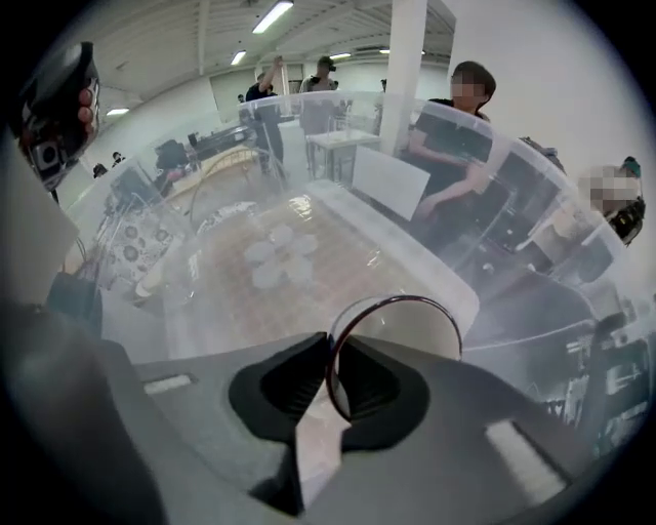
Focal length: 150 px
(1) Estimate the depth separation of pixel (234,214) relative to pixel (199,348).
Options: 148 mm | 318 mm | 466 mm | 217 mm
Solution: 217 mm
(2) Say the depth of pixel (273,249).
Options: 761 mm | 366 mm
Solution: 366 mm
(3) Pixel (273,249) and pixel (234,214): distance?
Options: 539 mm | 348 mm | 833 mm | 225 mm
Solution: 225 mm
